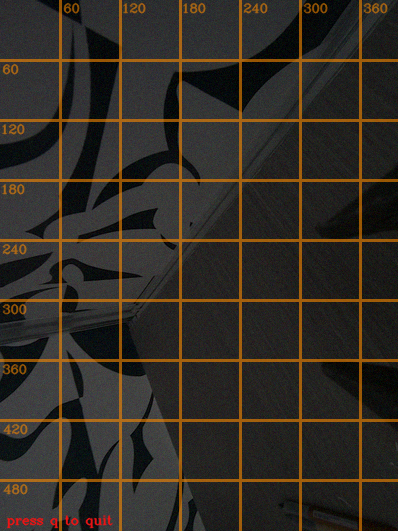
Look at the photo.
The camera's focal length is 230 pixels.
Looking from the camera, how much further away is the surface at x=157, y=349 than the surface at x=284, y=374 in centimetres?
19.7 cm

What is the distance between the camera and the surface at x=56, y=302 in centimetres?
44.8 cm

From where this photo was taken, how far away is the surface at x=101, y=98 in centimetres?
22.1 cm

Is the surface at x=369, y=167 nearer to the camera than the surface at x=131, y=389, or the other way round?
the surface at x=369, y=167

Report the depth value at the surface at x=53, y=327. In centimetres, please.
48.3 cm

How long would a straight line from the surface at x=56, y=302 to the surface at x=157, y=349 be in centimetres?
20.6 cm

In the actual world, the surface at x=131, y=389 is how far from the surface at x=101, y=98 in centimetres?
50.7 cm

